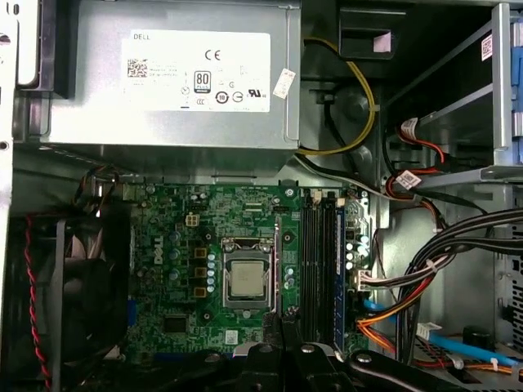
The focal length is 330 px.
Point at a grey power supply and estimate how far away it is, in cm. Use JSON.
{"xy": [164, 99], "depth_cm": 16.8}
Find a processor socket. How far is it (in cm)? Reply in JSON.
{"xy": [245, 282], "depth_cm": 30.2}
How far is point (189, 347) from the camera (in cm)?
30.4
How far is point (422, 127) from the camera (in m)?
0.262
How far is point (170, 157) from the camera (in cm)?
20.7
